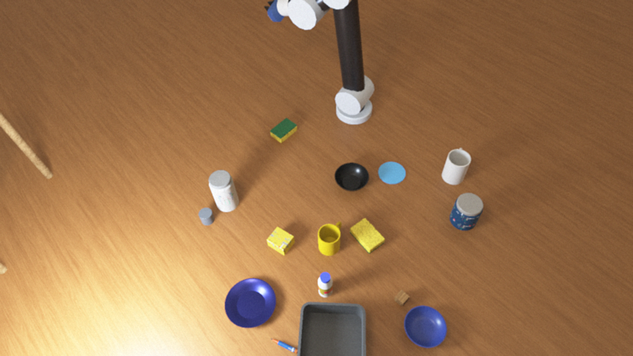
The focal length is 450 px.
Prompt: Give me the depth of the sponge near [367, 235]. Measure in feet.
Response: 4.8 ft.

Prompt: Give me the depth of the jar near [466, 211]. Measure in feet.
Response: 4.6 ft.

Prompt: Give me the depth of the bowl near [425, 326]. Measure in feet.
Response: 4.3 ft.

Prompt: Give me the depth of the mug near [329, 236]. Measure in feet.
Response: 4.9 ft.

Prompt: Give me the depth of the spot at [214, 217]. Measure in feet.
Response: 5.1 ft.

